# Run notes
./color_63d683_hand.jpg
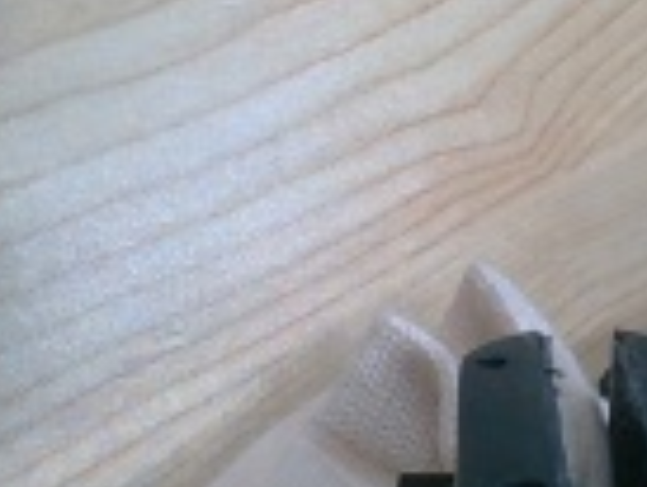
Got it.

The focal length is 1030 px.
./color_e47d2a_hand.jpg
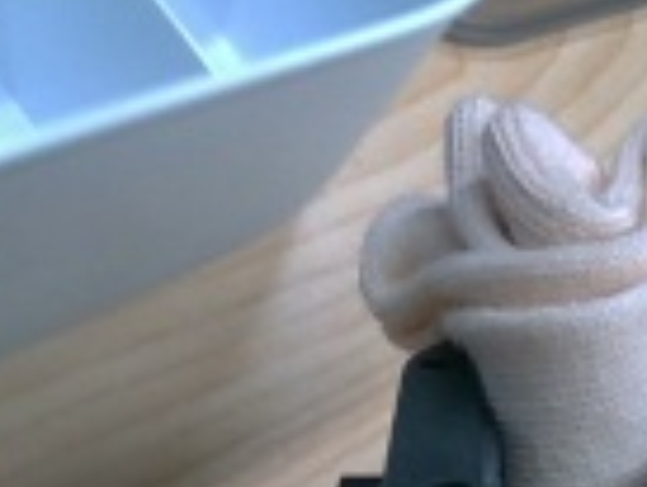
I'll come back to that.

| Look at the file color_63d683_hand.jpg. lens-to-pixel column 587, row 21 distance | 0.203 meters |
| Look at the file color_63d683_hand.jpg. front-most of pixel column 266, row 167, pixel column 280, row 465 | pixel column 280, row 465 |
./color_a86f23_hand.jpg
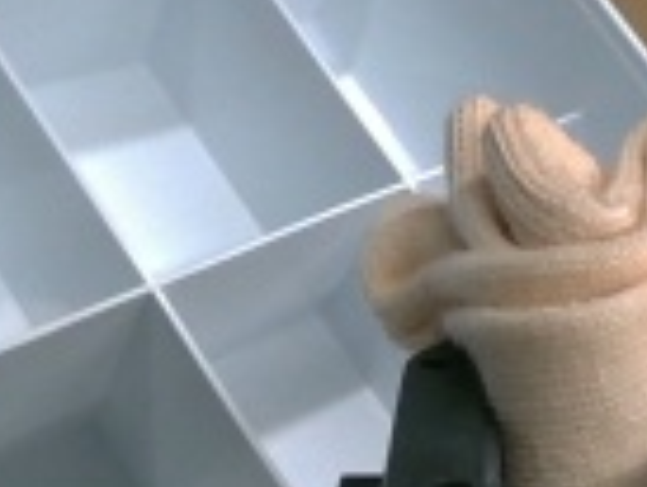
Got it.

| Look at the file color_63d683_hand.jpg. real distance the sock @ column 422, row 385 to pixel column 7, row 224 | 0.057 meters |
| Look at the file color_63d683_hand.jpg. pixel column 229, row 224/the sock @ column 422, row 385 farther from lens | pixel column 229, row 224 |
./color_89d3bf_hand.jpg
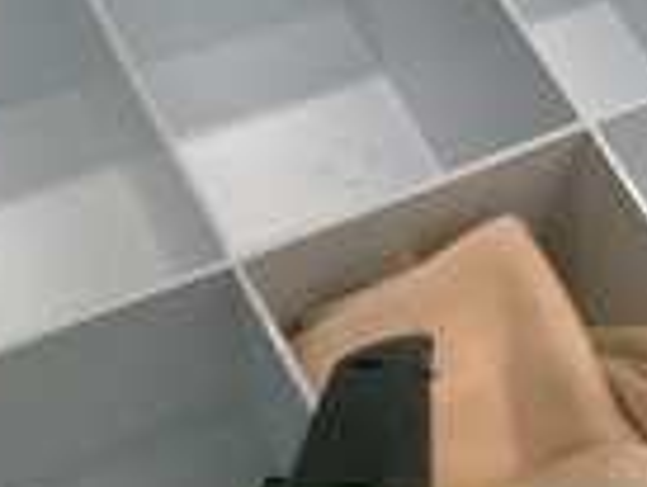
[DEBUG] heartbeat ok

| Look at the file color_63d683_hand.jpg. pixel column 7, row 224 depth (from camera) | 0.138 meters |
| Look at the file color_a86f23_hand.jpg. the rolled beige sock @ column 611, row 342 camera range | 0.083 meters |
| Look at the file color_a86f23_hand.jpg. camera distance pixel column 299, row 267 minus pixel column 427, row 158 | -0.076 meters |
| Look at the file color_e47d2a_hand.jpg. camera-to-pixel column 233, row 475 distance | 0.198 meters |
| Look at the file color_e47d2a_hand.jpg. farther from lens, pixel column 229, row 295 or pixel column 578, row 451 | pixel column 229, row 295 |
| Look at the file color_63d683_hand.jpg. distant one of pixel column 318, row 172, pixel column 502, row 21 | pixel column 502, row 21 |
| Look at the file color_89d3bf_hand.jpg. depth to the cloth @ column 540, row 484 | 0.148 meters |
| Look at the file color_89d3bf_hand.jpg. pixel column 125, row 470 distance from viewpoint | 0.186 meters |
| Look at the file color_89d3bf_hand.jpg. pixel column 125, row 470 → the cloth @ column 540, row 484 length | 0.078 meters |
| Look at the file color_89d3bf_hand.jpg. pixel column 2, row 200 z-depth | 0.213 meters |
